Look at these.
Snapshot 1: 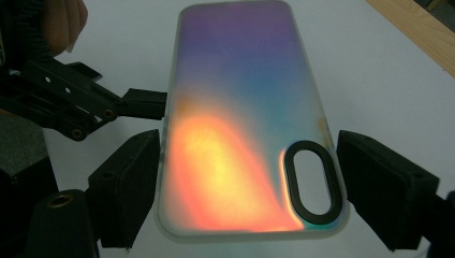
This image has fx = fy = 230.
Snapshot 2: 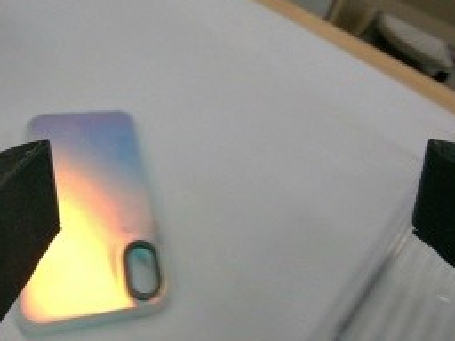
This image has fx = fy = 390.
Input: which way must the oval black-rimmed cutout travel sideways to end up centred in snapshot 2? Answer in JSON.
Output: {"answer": "right"}
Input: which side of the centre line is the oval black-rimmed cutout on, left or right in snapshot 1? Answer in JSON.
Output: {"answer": "right"}
